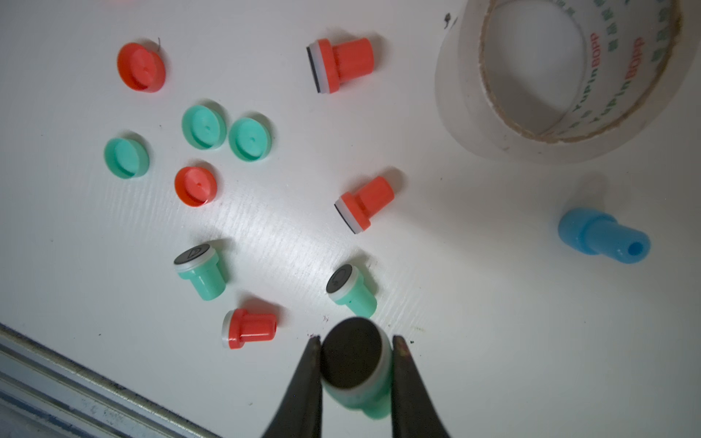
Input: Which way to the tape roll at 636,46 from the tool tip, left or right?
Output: right
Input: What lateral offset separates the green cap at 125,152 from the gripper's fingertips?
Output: 6.5in left
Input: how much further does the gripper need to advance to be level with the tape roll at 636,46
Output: roughly 2.9in
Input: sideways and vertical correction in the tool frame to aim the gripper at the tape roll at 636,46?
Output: 5.1in right, 4.0in up
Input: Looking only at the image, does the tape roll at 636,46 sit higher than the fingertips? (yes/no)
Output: yes
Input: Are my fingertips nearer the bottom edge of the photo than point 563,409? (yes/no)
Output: no
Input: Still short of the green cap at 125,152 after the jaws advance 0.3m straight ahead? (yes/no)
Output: no
